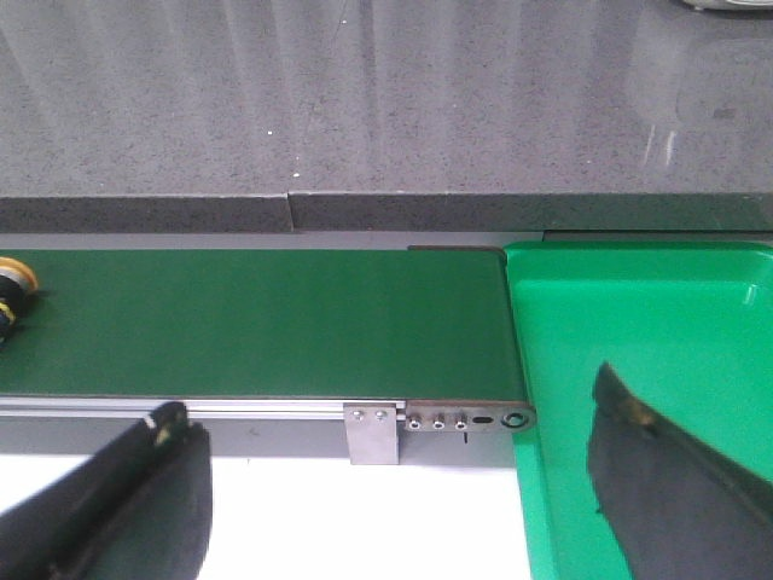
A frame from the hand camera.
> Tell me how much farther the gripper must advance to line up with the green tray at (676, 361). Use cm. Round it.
33 cm
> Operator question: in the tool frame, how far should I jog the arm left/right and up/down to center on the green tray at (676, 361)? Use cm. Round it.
right 23 cm, down 16 cm
